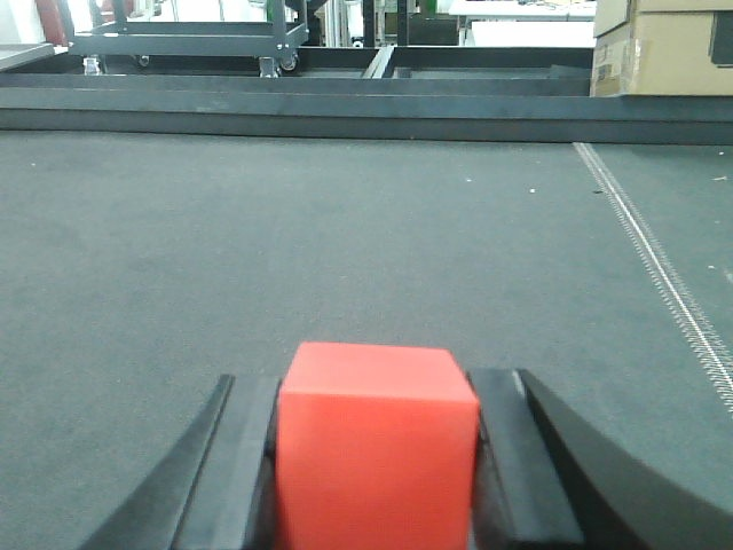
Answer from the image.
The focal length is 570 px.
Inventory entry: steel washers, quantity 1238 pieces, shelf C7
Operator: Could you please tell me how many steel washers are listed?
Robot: The entry lists 1238 pieces.
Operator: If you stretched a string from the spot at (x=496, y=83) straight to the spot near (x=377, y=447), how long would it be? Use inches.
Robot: 47.5
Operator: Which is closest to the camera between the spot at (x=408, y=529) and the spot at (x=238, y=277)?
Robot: spot at (x=408, y=529)
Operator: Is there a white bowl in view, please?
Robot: No, there isn't.
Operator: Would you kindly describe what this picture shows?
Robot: A gripper holds a red block-shaped object above a dark greenish-grey surface, with a dark frame and workshop equipment in the background.
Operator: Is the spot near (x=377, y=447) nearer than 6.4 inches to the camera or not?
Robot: yes
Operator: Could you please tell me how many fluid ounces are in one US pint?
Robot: There are 16 US fluid ounces in one US pint.
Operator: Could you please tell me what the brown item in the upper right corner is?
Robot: It looks like cardboard packaging.
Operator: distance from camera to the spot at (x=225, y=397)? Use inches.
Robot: 3.8
